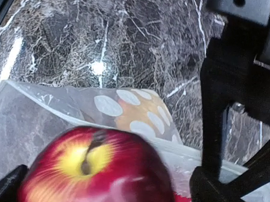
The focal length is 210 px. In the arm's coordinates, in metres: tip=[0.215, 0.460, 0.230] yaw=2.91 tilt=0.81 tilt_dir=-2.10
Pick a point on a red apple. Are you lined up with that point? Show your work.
Red apple: pixel (97, 177)
Going straight down, the gripper lands at: (110, 180)
Gap right in the image ≈ -0.012 m
Gap up in the image ≈ 0.005 m
Image right, in the arm's axes = (cos(yaw), sin(yaw)) = (cos(2.91), sin(2.91)) = (-0.973, 0.230)
Image up, in the arm's axes = (-sin(yaw), cos(yaw)) = (-0.230, -0.973)
Move = gap right × image right + gap up × image up = -0.012 × (-0.973, 0.230) + 0.005 × (-0.230, -0.973) = (0.011, -0.008) m
New position = tip + move = (0.215, 0.460) + (0.011, -0.008) = (0.226, 0.452) m
Length of the move = √(0.011² + (-0.008)²) = 0.014 m
Lined up (within 0.02 m)? 0.014 < 0.02, so yes
